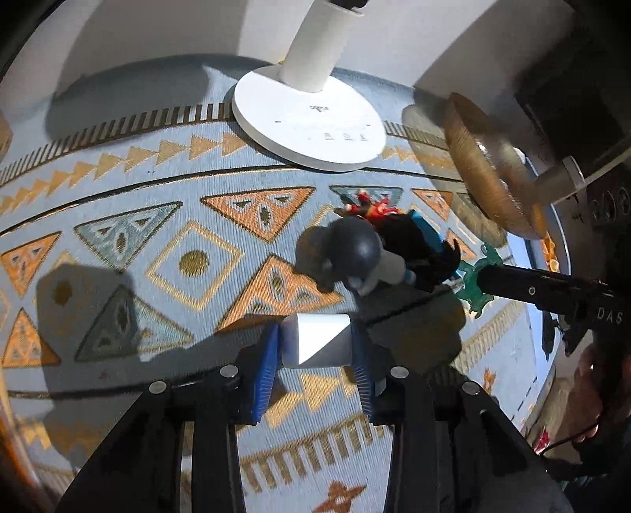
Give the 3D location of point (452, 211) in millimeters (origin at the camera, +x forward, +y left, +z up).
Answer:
(254, -169, 62)

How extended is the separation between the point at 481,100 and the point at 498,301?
1.317ft

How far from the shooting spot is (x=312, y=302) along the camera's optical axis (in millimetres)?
154

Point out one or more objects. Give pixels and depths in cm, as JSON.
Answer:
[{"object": "white charger", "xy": [317, 344], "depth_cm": 10.6}, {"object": "patterned desk", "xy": [157, 221], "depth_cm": 13.1}, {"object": "dark round-headed figurine", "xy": [355, 253], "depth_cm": 14.0}]

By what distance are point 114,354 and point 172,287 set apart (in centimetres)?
5.7

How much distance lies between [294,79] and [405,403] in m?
0.257

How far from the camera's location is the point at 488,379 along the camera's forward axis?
0.654ft

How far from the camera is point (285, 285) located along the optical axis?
15.1cm

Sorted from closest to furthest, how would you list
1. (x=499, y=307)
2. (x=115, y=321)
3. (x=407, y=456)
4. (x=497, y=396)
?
(x=407, y=456) < (x=115, y=321) < (x=497, y=396) < (x=499, y=307)

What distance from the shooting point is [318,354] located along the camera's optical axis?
106 mm

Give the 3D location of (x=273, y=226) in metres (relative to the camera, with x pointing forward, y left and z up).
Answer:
(0.161, 0.027, 0.025)

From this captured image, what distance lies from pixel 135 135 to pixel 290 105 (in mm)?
138

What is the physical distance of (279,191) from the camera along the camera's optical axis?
0.171 meters

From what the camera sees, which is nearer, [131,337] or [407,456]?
[407,456]

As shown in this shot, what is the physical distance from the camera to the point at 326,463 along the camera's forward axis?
0.120m

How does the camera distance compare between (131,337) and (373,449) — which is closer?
(131,337)

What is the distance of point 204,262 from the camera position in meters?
0.136

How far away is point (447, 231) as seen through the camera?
0.236 meters
